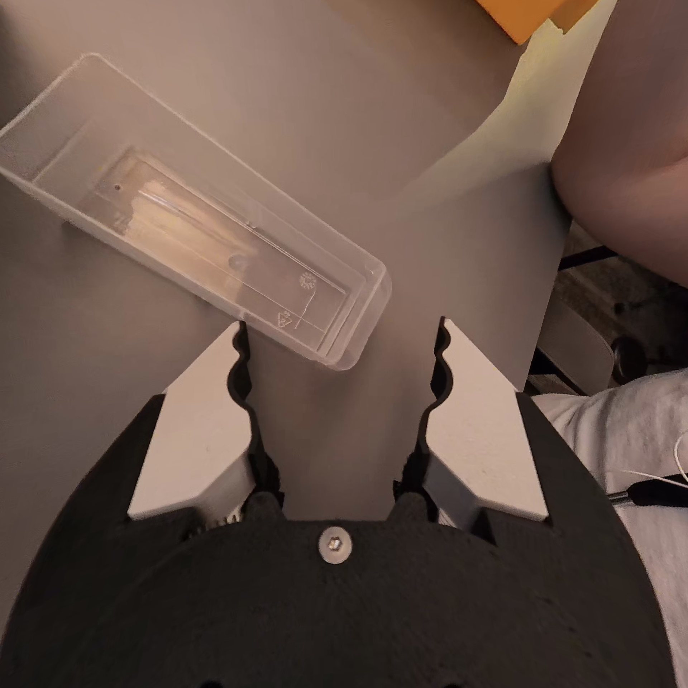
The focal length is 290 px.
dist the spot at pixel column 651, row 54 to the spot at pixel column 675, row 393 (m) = 0.228
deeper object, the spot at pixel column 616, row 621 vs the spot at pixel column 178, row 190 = spot at pixel column 178, row 190
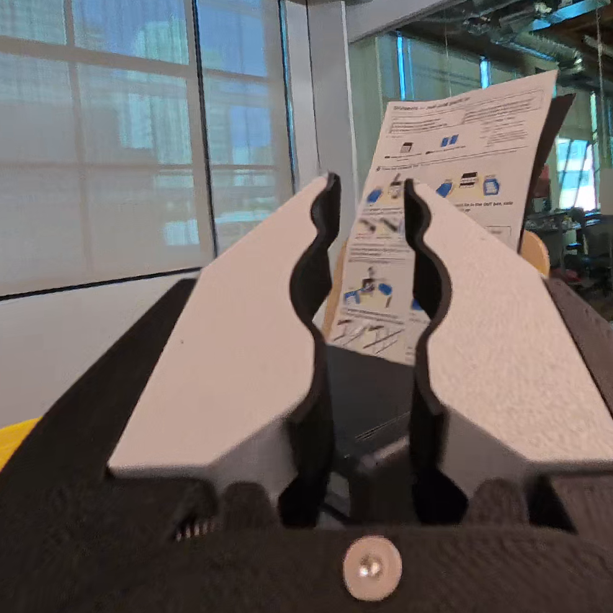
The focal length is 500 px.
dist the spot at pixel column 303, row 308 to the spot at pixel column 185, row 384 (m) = 0.024
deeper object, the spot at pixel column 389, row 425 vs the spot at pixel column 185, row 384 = spot at pixel column 389, row 425
